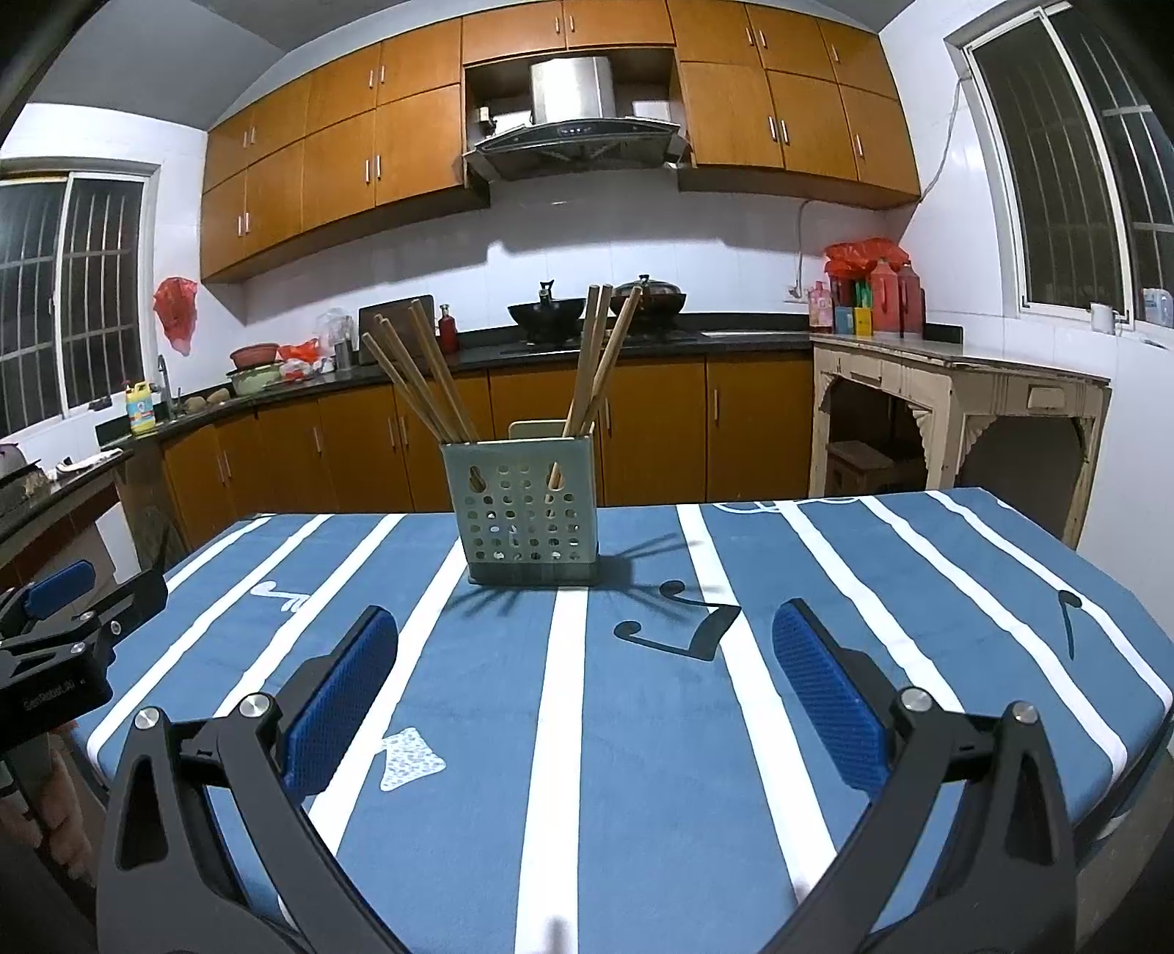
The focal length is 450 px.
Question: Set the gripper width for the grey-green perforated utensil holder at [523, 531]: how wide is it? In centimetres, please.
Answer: Something like 13.1 cm.

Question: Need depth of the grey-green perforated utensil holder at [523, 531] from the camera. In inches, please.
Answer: 16.2 in or so.

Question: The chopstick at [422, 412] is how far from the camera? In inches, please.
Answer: Looks like 14.6 in.

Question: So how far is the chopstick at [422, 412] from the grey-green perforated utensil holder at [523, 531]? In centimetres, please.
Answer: It's about 14.1 cm.

